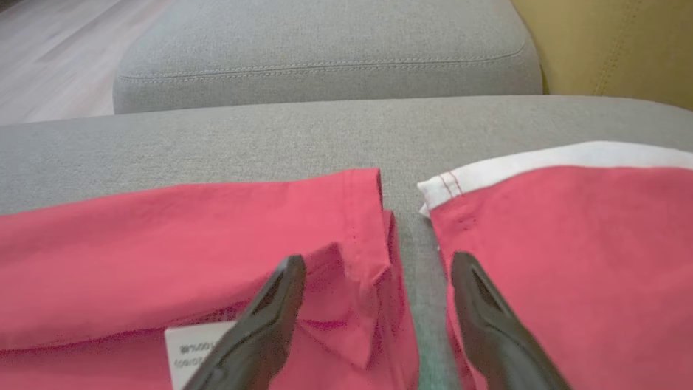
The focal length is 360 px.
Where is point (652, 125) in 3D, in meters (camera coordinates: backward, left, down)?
(-0.253, -0.223, -0.052)

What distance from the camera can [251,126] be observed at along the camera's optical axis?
274 mm

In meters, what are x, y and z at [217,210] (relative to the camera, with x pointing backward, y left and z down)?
(-0.172, 0.059, 0.008)

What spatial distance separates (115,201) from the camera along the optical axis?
0.175 m

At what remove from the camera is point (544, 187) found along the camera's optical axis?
141 mm

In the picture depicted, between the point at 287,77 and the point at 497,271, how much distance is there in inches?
14.58

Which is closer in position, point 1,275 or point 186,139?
point 1,275

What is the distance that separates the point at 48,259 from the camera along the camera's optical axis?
158mm

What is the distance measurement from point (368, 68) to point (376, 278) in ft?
1.121

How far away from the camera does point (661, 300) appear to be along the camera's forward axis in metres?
0.098

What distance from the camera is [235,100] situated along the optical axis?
44.9 centimetres

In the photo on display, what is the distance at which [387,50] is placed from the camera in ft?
1.398

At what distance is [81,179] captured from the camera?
236mm

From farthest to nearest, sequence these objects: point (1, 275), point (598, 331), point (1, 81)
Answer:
1. point (1, 81)
2. point (1, 275)
3. point (598, 331)

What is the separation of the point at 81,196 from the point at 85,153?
0.184 ft

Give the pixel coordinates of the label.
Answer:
(191, 354)

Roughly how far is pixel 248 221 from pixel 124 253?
0.052m

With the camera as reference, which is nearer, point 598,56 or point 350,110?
point 350,110
